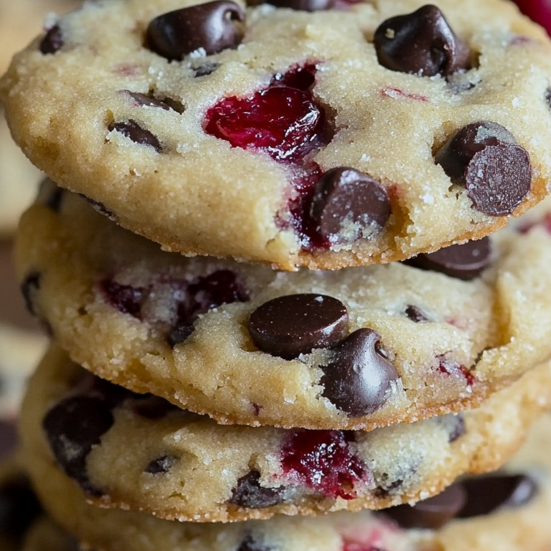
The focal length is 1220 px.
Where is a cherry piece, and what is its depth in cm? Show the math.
Pixel: (323, 462)
Edges: (285, 444), (363, 481)
Size in pixels = √((363 − 285)² + (481 − 444)²) = 86 px
Physical size ≈ 1.0 cm
Depth = focal length × physical size / size in pixels = 1220 × 1.0 / 86 = 14.2 cm
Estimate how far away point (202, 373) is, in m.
0.137
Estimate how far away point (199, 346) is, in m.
0.139
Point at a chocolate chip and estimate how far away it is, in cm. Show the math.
Pixel: (76, 434)
Edges: (74, 479), (80, 396)
Size in pixels = √((80 − 74)² + (479 − 396)²) = 83 px
Physical size ≈ 1.0 cm
Depth = focal length × physical size / size in pixels = 1220 × 1.0 / 83 = 14.7 cm
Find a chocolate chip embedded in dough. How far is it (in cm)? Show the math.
Pixel: (298, 324)
Edges: (250, 331), (347, 316)
Size in pixels = √((347 − 250)² + (331 − 316)²) = 98 px
Physical size ≈ 1.1 cm
Depth = focal length × physical size / size in pixels = 1220 × 1.1 / 98 = 13.7 cm
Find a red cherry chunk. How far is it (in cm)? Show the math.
Pixel: (269, 122)
Edges: (207, 120), (323, 124)
Size in pixels = √((323 − 207)² + (124 − 120)²) = 116 px
Physical size ≈ 1.3 cm
Depth = focal length × physical size / size in pixels = 1220 × 1.3 / 116 = 13.7 cm
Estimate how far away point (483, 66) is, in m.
0.150
